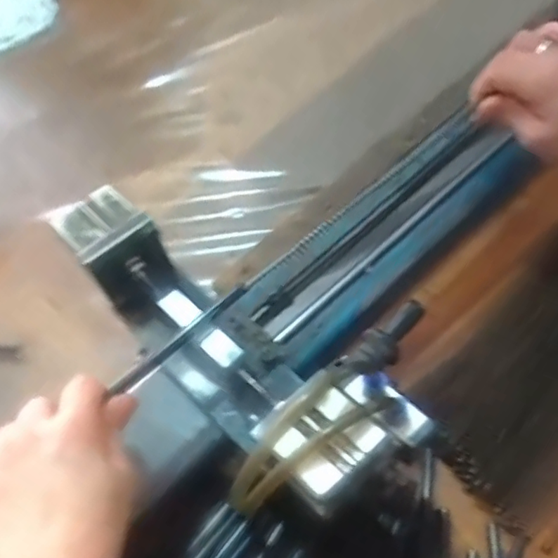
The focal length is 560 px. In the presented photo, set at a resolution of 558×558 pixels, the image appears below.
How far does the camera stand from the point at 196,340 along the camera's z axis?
0.364 meters

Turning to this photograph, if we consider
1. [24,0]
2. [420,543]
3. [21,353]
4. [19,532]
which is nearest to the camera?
[19,532]

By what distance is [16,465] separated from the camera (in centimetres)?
26.8

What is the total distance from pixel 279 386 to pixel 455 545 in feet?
0.592

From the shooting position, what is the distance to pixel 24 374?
528 mm

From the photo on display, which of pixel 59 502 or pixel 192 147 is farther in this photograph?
pixel 192 147

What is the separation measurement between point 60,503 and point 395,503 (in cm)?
25.1

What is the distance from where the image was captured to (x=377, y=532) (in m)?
0.394

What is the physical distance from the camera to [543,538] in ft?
1.244

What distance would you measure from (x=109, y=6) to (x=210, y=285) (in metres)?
0.467

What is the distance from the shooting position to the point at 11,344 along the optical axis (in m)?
0.538

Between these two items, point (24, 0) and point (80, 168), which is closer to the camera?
point (80, 168)

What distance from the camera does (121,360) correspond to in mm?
552

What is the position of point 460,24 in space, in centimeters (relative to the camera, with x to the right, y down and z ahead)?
(34.7, -47.4, 111.9)

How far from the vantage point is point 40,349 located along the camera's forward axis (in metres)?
0.537

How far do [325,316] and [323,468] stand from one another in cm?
15.7

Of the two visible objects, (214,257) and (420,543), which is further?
(214,257)

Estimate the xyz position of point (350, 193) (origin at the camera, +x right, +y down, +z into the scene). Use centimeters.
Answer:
(7.3, -8.3, 57.7)

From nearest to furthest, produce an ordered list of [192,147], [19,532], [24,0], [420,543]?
1. [19,532]
2. [420,543]
3. [192,147]
4. [24,0]

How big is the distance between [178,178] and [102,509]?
0.439m

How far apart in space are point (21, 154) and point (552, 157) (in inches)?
21.80

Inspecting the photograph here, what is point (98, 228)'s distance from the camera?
401 millimetres

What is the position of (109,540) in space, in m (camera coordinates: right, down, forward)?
(-0.080, 0.125, 0.258)
